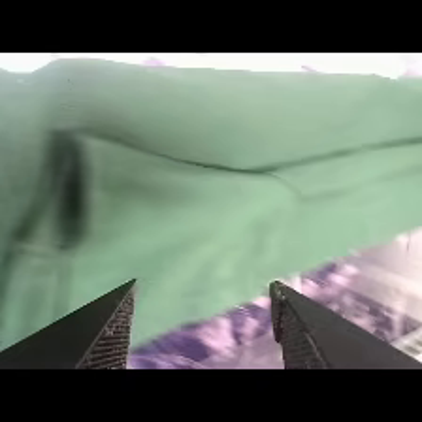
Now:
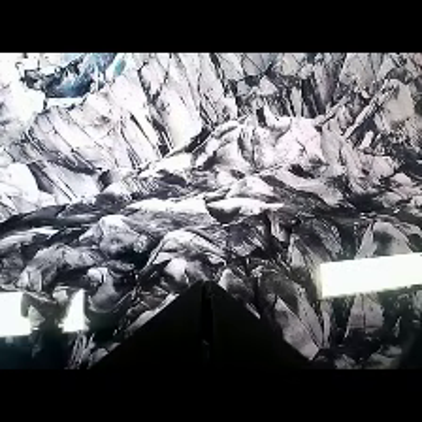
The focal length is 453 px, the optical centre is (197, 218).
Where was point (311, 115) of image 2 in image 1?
out of view
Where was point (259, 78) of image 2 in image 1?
out of view
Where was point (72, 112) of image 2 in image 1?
out of view
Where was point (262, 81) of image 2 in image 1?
out of view
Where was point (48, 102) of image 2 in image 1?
out of view
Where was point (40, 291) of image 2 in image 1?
out of view
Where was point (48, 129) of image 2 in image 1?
out of view
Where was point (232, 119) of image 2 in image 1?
out of view
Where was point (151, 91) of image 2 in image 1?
out of view
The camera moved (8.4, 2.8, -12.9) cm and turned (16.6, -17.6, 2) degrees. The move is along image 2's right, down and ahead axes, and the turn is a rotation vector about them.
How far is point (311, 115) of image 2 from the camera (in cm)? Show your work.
Match in image 1: out of view, so can't triangulate
Depth ≈ 49.0 cm
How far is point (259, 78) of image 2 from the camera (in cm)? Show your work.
Match in image 1: out of view, so can't triangulate
Depth ≈ 47.3 cm
